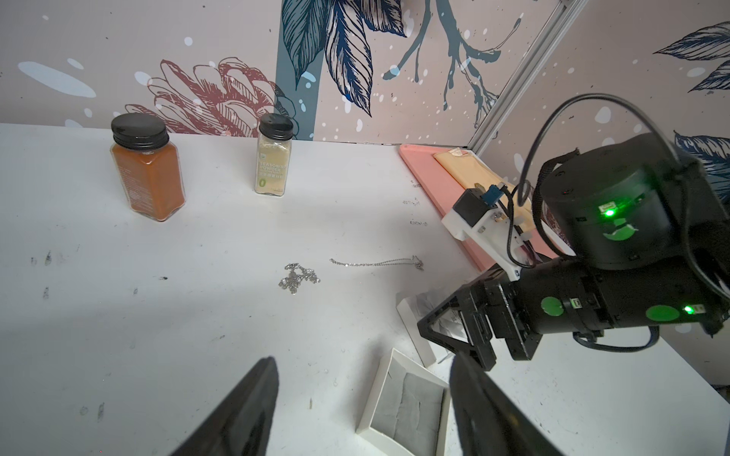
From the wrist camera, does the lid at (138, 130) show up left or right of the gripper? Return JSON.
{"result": "left"}

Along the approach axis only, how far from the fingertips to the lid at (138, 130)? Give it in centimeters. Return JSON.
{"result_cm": 19.5}

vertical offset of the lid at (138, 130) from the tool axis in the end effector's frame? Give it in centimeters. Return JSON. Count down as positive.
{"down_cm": -5.1}

